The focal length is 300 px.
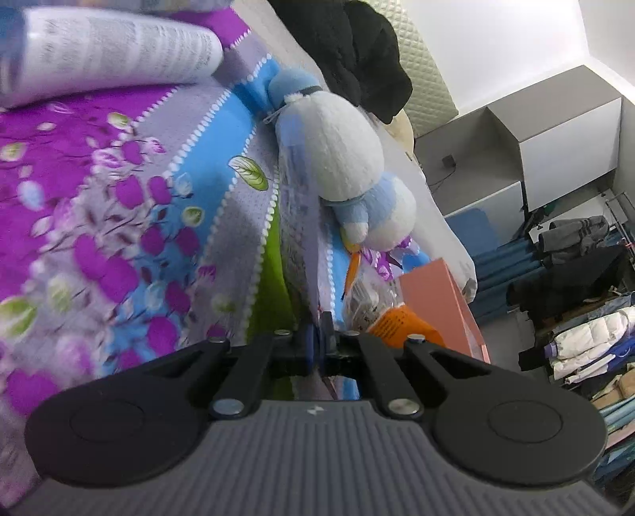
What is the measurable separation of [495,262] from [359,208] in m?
2.494

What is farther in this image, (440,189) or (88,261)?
(440,189)

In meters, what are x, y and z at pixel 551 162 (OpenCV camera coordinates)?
(1.610, -0.605, 1.524)

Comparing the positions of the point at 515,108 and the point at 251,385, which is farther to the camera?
the point at 515,108

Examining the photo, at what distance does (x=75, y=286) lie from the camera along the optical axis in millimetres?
101

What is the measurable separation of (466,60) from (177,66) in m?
2.060

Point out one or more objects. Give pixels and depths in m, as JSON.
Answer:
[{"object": "flowered quilt", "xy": [119, 199], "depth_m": 0.142}]

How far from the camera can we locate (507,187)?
69.29 inches

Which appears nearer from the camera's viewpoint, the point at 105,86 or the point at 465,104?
the point at 105,86

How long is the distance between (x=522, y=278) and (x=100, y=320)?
6.070ft

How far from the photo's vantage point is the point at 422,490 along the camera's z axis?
0.035 meters

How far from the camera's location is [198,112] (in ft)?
0.769

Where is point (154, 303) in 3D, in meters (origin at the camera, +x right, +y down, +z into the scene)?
(-0.090, 0.029, 0.144)

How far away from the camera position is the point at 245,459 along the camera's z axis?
1.70 inches

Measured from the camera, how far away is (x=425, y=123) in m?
1.847

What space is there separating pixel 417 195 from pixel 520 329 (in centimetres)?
199.8

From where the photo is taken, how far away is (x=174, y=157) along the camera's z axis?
192 millimetres

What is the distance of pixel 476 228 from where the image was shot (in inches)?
71.61
